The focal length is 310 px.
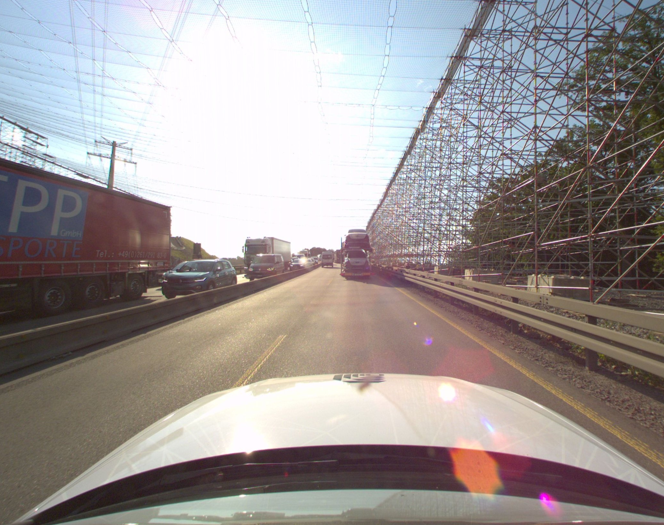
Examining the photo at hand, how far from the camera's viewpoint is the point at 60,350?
5.40 metres

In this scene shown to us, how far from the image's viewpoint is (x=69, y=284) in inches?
411

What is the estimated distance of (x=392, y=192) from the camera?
57916 millimetres

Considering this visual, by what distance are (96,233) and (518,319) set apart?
40.8 ft

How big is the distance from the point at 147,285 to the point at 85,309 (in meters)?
3.07

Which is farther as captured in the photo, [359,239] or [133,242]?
[359,239]

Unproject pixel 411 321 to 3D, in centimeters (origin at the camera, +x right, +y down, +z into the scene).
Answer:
(194, 137, 734)

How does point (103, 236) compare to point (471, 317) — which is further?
point (103, 236)

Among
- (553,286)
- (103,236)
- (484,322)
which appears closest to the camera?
(484,322)

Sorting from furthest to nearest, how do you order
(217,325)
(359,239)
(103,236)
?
(359,239) > (103,236) > (217,325)

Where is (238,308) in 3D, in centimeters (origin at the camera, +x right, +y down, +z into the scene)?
(-280, 140, 994)

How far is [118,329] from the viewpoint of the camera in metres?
6.73

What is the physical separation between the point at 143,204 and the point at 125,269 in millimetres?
2807

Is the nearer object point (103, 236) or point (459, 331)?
point (459, 331)

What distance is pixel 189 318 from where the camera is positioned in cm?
870

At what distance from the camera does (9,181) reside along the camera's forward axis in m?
8.24

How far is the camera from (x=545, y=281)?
38.6 feet

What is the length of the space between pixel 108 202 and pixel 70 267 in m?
2.60

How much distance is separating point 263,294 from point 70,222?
268 inches

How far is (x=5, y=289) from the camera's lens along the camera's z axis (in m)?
8.72

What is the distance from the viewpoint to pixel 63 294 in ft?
32.2

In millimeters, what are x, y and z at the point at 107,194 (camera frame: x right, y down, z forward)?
(-7656, -2332, 11377)

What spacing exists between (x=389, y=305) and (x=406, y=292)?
3.96 metres
